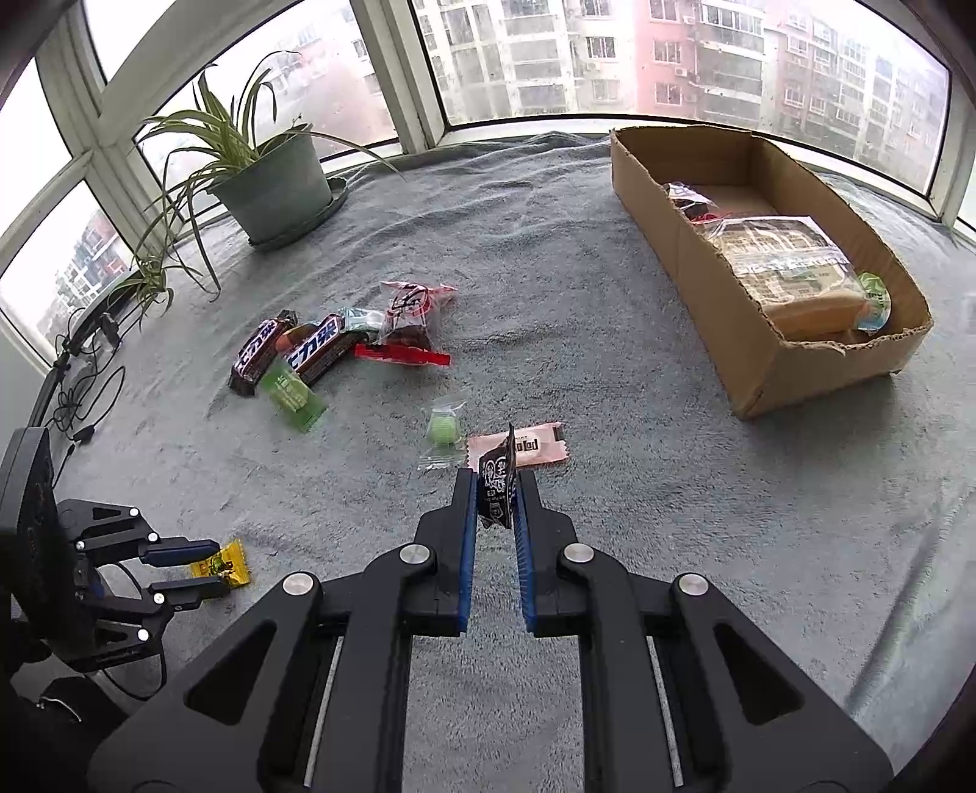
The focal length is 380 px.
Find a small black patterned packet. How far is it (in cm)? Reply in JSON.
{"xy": [499, 482], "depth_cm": 11.1}
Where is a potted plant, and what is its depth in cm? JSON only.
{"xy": [269, 177], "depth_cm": 31.1}
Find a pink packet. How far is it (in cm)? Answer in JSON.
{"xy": [537, 449], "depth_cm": 18.2}
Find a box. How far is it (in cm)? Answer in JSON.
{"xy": [684, 244], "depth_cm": 18.5}
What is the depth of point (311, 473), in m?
0.203
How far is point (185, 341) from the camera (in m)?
0.330
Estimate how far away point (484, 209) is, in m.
0.320
